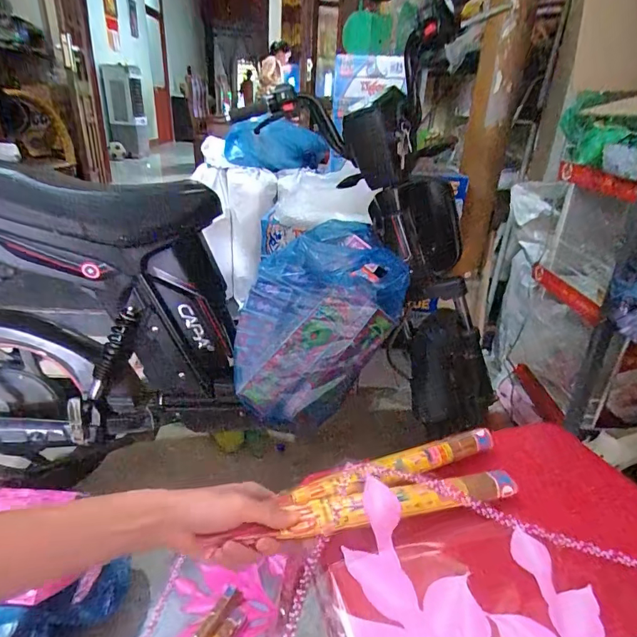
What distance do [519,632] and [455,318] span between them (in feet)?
2.963

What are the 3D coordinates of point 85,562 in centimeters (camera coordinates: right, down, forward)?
(-22.1, 23.2, 41.4)

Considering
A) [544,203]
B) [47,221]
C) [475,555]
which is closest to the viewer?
[475,555]

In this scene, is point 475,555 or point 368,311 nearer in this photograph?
point 475,555

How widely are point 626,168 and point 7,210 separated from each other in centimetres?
139.1

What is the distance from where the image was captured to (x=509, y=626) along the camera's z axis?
416 mm

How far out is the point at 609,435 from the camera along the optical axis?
1.120 metres

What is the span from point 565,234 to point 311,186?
0.843 metres

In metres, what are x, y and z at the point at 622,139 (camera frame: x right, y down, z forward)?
(0.774, -0.456, 1.110)

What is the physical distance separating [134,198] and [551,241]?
1.269 m

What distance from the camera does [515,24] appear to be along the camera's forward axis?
5.173ft

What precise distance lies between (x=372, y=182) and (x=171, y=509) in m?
0.988

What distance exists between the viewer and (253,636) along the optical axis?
2.817 feet

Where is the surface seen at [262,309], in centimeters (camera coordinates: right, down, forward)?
(-12.4, -2.0, 96.3)

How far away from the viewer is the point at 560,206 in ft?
4.762

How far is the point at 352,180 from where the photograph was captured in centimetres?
117.5

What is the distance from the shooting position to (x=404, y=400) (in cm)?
155.9

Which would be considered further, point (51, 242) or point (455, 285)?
point (455, 285)

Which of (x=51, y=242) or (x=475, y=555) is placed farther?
(x=51, y=242)

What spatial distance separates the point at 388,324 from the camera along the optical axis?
96.2 cm

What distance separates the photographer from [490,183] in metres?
2.253

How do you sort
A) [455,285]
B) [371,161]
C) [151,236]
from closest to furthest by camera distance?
[151,236], [455,285], [371,161]

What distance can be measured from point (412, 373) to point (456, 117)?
1.575 m
